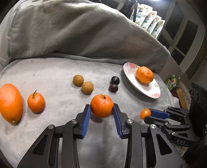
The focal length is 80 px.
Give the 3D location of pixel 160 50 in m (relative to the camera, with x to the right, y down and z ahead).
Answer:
(0.329, -0.198, 0.320)

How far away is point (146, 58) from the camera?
349mm

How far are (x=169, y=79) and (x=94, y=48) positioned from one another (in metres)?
0.83

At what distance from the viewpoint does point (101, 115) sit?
0.11 m

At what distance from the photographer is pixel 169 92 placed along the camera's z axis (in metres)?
0.35

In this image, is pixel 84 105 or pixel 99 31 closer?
pixel 84 105

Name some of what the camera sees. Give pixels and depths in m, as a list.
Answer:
- small stemmed mandarin (36, 102): 0.098 m

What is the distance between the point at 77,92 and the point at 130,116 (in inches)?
5.41

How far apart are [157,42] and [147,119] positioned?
1.221ft

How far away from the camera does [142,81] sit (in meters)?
0.27

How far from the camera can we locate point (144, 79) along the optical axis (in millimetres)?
256

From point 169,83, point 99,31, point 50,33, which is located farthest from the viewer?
point 169,83

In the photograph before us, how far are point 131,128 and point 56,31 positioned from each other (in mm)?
267

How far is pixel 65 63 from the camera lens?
21.9 cm

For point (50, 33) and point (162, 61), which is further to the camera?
point (162, 61)

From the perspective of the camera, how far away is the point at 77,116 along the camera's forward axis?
9.0 cm

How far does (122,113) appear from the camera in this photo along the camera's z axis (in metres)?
0.10

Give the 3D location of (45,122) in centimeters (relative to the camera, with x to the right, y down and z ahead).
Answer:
(-9.9, 6.5, 10.3)
